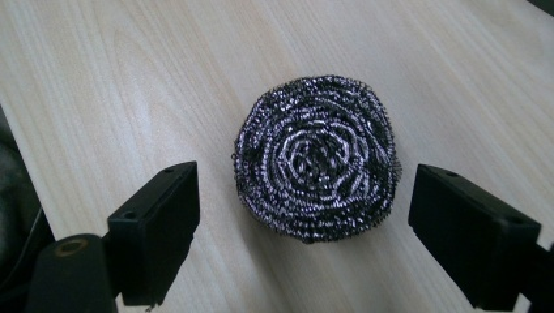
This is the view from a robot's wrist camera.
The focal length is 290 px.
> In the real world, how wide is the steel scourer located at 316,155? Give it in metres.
Just about 0.054 metres.
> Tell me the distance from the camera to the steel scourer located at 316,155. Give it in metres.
It's about 0.091 metres away.
